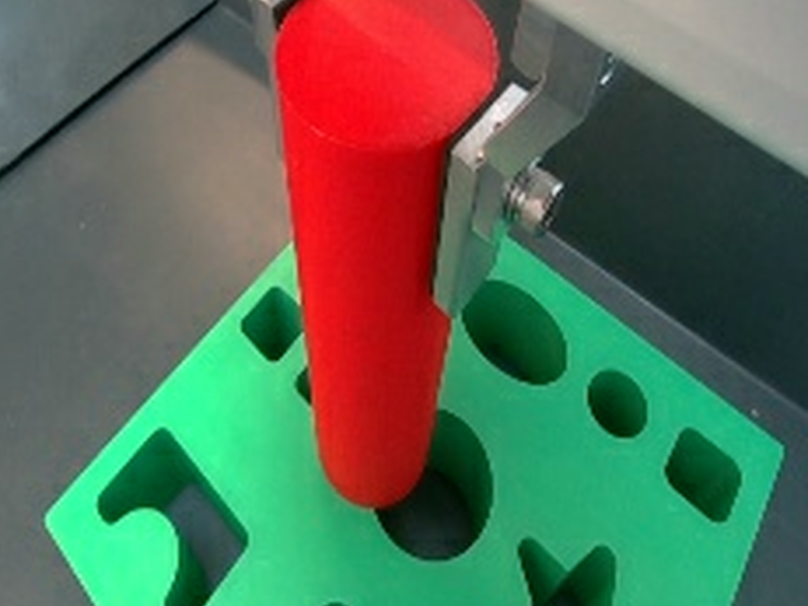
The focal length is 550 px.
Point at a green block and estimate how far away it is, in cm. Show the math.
Position in the image: (613, 502)
Edges: (61, 502), (764, 502)
Apparent size = 764 - 61 = 703 px
Real size ≈ 30.0 cm
Depth = focal length · real size / apparent size = 550 · 30.0 / 703 = 23.5 cm
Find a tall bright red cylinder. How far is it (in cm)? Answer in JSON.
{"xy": [376, 71], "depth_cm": 11.8}
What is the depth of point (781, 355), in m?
0.292
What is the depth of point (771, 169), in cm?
25.6
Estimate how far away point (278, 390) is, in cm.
25.7
